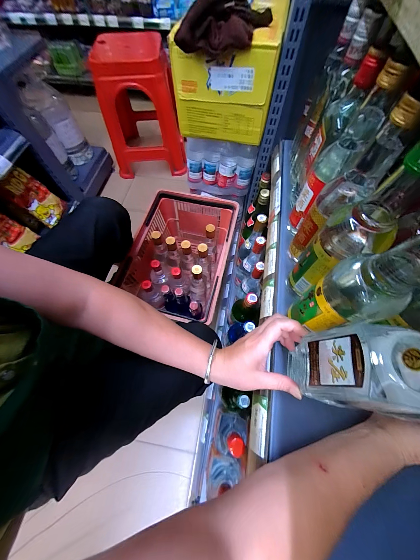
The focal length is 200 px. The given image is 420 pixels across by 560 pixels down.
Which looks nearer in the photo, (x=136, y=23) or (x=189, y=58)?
(x=189, y=58)

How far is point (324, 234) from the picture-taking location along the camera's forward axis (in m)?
0.242

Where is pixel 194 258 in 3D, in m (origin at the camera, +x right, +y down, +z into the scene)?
(-0.056, -0.080, 0.762)

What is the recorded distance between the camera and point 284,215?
1.393 feet

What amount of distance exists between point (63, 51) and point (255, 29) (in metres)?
1.932

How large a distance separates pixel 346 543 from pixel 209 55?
0.900 metres

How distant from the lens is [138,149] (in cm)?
109.6

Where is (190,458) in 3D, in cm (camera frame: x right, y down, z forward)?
(-6.1, 56.9, 65.2)

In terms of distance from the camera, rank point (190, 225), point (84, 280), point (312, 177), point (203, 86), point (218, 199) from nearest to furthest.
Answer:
point (84, 280) < point (312, 177) < point (203, 86) < point (218, 199) < point (190, 225)

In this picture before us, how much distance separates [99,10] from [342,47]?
187.3 cm

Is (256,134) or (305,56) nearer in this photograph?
(305,56)

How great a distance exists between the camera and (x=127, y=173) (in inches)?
48.31

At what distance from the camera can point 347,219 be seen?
0.722 feet

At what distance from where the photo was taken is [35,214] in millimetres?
830

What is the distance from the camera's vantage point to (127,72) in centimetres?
81.3

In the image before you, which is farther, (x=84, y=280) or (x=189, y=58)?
(x=189, y=58)

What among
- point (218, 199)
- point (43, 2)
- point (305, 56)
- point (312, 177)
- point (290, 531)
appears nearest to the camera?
point (290, 531)

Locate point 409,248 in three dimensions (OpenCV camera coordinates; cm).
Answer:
(15.4, -2.4, 15.8)

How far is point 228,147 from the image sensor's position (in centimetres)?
67.2

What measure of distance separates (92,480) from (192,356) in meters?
0.644

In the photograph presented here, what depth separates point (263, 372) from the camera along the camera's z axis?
10.43 inches

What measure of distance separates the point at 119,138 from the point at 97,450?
1.267 m

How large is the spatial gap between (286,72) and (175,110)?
0.920 metres
